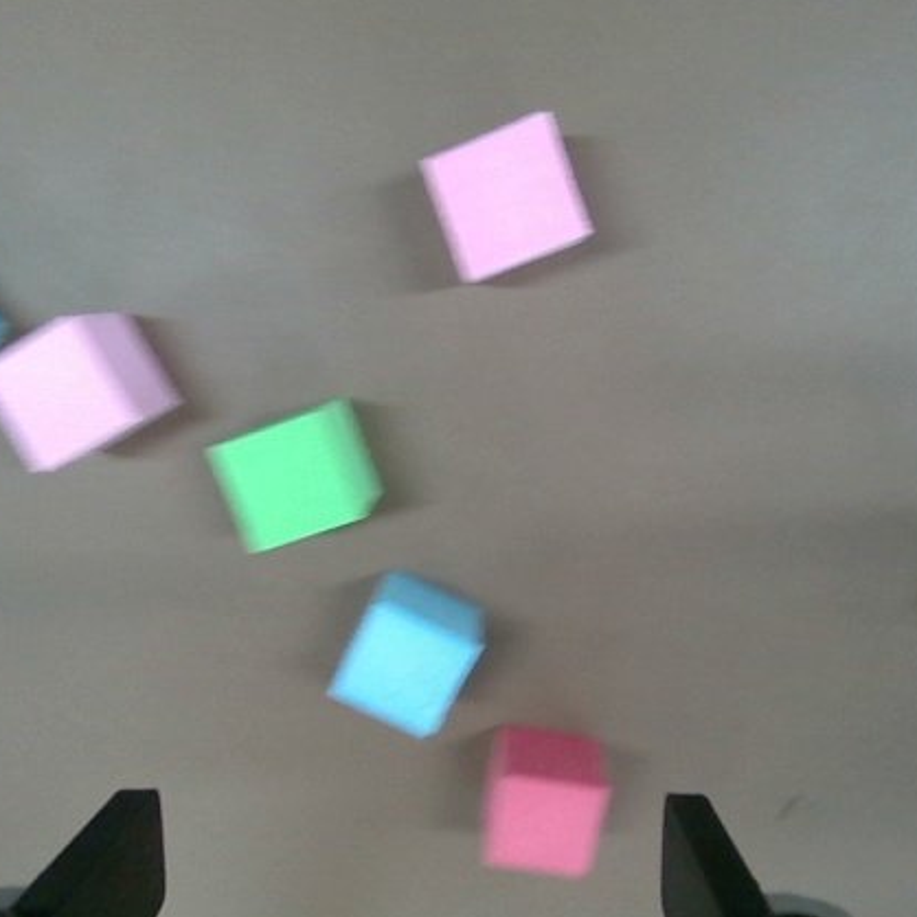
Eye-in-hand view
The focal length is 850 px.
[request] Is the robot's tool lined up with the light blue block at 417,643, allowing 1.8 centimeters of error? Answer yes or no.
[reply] No.
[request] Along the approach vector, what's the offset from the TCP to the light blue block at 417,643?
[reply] 29.5 centimeters.
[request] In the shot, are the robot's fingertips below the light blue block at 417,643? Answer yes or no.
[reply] Yes.
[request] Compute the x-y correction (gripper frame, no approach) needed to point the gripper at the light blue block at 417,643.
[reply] Left by 1.6 centimeters / down by 3.1 centimeters.
